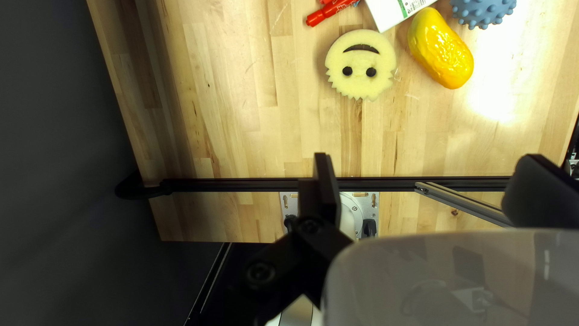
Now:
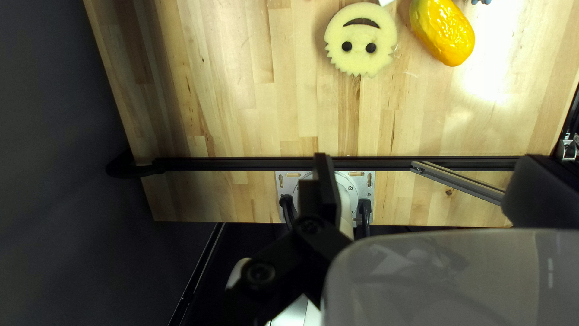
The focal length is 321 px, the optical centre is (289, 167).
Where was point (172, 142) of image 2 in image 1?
[178, 164]
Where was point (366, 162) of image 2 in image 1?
[369, 183]
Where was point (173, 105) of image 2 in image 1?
[180, 128]
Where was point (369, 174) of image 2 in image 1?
[373, 194]
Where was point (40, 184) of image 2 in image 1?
[51, 207]
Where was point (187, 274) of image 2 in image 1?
[194, 294]
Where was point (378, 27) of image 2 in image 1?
[378, 52]
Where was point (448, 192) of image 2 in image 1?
[453, 212]
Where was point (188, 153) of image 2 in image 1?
[194, 174]
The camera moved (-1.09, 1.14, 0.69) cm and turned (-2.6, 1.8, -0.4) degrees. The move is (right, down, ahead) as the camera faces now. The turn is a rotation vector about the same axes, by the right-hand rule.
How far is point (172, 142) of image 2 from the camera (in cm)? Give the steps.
Match in image 1: (178, 164)
Lens distortion: small
Without the rotation = (178, 164) rotated by (2.6, -1.8, 0.4) degrees = (166, 148)
Parallax in x = 166 - 172 = -6 px, too small to triangulate
Estimated depth ≈ 61.4 cm
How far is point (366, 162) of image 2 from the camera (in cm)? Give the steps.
Match in image 1: (369, 183)
Lens distortion: small
Without the rotation = (369, 183) rotated by (2.6, -1.8, 0.4) degrees = (358, 169)
Parallax in x = 358 - 366 = -8 px, too small to triangulate
Estimated depth ≈ 57.5 cm
